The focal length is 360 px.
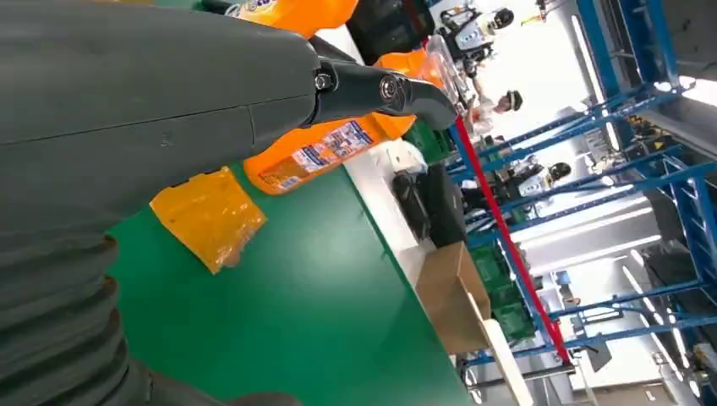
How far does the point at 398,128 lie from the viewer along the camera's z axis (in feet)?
1.482

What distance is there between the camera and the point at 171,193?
1.268ft

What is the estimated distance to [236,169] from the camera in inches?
20.00
